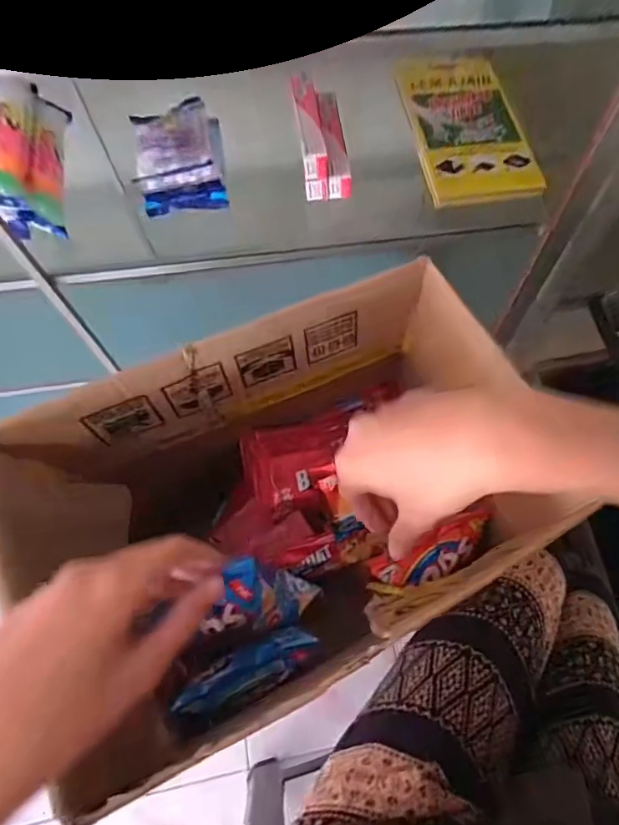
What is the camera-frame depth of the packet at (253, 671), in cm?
42.2
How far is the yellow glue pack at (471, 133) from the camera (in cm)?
65.7
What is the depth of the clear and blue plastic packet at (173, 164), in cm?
59.8
